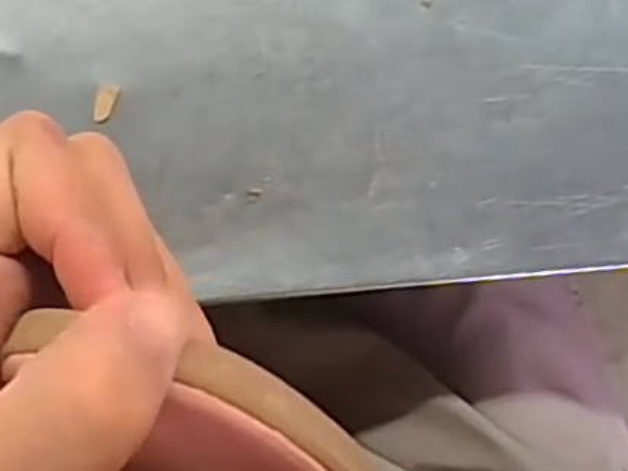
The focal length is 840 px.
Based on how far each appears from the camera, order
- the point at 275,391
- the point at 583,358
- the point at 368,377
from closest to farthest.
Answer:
the point at 275,391 < the point at 368,377 < the point at 583,358

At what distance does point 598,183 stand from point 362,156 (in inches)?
3.68

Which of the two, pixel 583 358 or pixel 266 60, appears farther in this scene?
pixel 583 358

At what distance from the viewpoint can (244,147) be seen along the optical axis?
30.1 cm

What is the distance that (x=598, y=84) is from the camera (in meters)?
0.330

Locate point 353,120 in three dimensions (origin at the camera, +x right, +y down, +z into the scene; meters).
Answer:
(0.014, -0.043, 0.310)

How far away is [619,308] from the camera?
3.839 feet

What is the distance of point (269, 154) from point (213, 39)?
0.152 ft

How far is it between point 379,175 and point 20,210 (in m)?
0.167

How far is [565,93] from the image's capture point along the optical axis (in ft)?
1.075

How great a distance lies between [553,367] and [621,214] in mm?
123

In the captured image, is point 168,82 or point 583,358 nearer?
point 168,82

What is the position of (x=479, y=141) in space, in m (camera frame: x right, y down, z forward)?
(0.062, -0.036, 0.320)

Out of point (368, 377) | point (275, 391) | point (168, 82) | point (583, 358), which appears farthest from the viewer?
point (583, 358)

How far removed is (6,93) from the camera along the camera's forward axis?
282mm

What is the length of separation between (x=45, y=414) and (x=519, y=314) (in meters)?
0.326

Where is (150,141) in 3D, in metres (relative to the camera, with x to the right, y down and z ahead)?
(-0.058, -0.034, 0.293)

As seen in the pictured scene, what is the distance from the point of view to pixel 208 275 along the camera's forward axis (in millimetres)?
299

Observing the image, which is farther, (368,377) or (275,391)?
(368,377)

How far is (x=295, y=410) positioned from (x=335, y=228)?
0.449 ft

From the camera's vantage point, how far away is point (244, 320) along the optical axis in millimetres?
383

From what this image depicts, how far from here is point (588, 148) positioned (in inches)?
12.96

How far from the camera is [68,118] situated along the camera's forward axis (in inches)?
11.23
